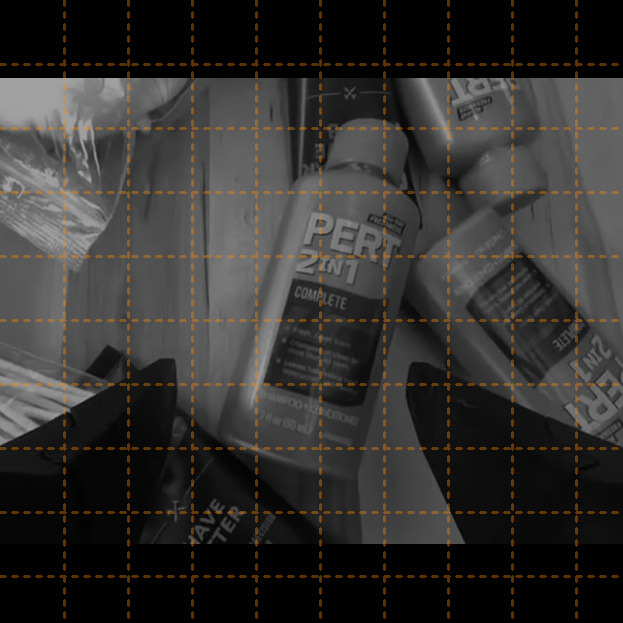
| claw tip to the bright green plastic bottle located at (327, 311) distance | 2 cm |
